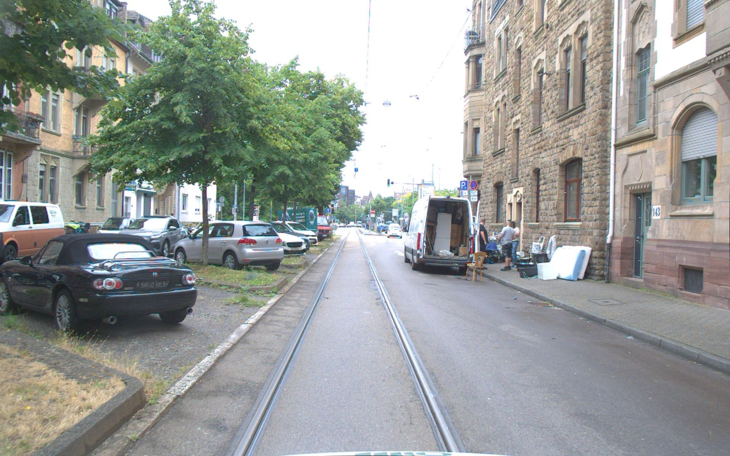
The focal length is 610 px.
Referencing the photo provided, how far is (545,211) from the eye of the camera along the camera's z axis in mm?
22118

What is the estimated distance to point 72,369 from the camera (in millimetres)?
5270

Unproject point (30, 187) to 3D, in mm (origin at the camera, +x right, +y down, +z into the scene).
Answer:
(-15670, -1603, 28281)

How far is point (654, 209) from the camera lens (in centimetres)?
1454

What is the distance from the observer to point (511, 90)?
2751cm

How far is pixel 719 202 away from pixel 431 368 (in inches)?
327

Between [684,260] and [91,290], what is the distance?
38.0ft

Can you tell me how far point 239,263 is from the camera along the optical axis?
17943mm

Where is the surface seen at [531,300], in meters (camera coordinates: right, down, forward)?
(3.79, 1.72, 14.52)

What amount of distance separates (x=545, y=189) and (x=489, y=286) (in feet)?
20.5

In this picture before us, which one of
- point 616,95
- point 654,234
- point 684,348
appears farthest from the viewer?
point 616,95

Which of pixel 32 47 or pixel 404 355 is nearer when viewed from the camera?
pixel 32 47

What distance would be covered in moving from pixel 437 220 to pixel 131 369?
1748 cm

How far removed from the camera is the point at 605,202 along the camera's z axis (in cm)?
1724

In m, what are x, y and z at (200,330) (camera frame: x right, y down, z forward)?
(-2.35, 1.39, 8.50)

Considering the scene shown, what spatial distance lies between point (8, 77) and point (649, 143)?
13.8 meters

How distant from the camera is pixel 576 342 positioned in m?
8.91

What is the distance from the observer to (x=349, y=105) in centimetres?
5134

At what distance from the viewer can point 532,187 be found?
2399cm

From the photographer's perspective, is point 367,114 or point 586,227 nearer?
point 586,227

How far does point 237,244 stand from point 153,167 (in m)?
4.24

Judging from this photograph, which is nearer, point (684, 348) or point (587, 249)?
point (684, 348)

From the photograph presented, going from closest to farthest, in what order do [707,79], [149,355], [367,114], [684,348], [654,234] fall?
[149,355] < [684,348] < [707,79] < [654,234] < [367,114]
